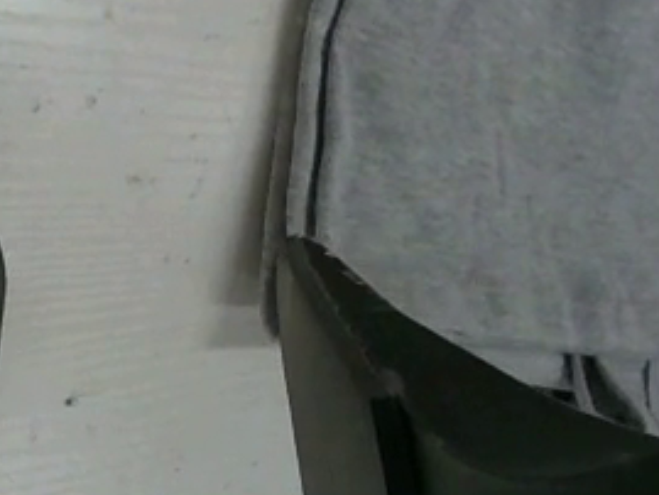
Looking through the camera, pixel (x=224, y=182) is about 22.4cm away.
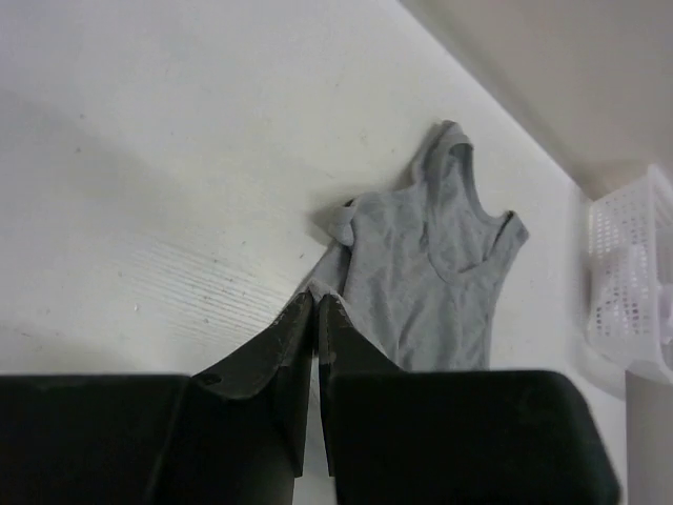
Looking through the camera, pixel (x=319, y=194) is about 38.4cm away.
